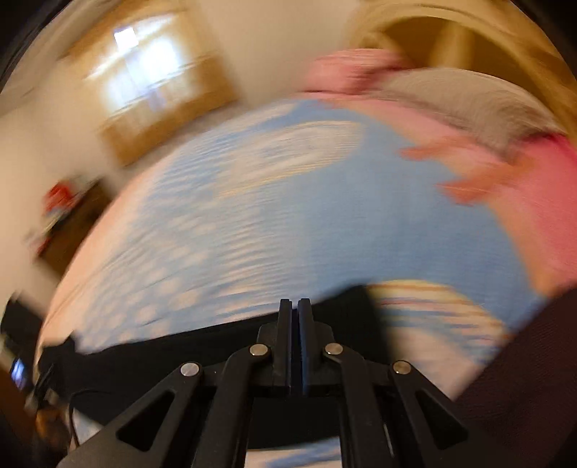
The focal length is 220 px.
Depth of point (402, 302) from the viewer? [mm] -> 177 mm.
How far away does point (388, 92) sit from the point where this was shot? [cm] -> 57.7 cm.
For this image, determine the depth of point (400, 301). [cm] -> 17.8 cm.
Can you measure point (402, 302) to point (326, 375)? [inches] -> 5.5 in.
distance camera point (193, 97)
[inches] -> 64.9 in.
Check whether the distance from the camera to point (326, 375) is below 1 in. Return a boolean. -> False
